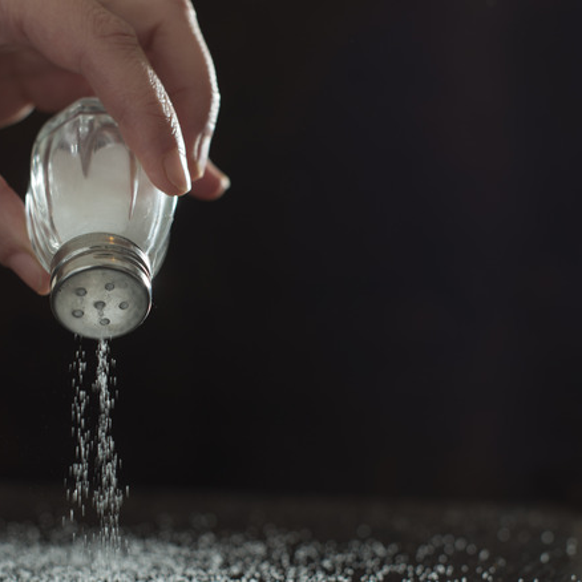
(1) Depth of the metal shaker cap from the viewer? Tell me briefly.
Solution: Roughly 0.363 m from the viewpoint.
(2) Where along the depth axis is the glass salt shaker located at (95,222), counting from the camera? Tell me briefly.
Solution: Approximately 0.384 m.
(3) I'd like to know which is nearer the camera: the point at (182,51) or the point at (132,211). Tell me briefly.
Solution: The closer one is the point at (132,211).
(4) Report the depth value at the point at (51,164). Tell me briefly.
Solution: Looks like 0.402 m.
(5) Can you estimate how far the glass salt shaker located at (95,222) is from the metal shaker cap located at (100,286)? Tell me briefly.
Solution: ~0.028 m
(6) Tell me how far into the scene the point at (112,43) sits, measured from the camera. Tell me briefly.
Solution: About 0.411 m from the camera.
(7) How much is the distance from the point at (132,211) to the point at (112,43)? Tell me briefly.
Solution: Roughly 0.057 m in a straight line.
